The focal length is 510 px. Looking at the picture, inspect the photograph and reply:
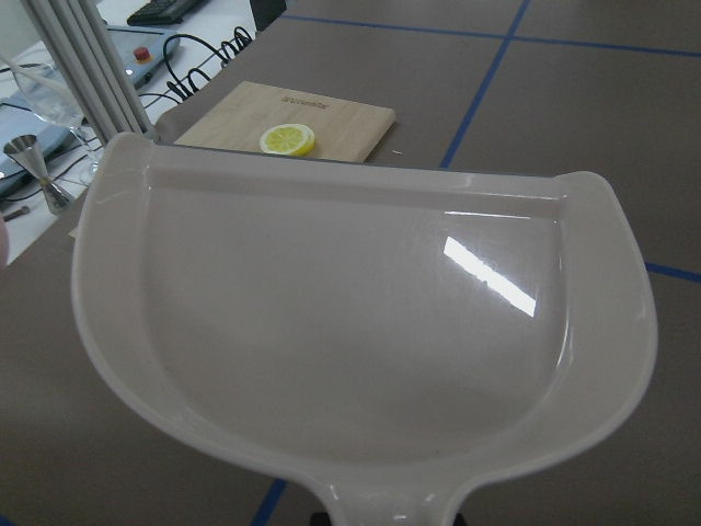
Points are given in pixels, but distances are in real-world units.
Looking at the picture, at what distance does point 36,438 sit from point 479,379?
38.0 centimetres

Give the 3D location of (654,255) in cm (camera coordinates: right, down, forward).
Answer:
(27.5, -0.9, 46.1)

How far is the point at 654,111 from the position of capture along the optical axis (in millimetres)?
595

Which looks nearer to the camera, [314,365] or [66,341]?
[314,365]

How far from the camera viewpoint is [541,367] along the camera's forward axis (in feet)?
0.729

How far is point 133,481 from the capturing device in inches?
15.06

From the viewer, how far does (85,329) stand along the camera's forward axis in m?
0.184

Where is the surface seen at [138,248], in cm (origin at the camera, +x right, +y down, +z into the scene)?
(-9.9, -0.8, 23.6)

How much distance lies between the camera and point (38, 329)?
49.2cm

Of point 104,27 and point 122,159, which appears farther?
point 104,27

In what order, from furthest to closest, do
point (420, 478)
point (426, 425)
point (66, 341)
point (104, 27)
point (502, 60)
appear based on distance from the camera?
1. point (502, 60)
2. point (104, 27)
3. point (66, 341)
4. point (426, 425)
5. point (420, 478)

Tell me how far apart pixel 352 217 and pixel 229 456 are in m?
0.134

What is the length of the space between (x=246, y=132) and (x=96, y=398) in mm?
361

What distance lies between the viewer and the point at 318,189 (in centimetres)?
25.7

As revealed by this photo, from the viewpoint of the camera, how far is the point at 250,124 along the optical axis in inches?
25.70

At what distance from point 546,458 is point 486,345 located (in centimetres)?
7.6

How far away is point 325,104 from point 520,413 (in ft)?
1.743

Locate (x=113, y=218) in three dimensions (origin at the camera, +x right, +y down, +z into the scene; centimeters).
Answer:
(-10.7, -2.1, 22.9)

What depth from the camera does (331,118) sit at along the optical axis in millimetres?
635

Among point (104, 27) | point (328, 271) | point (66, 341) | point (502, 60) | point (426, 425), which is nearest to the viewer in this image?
point (426, 425)

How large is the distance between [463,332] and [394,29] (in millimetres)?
703

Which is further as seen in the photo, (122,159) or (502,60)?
(502,60)

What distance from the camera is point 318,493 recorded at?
5.71 inches
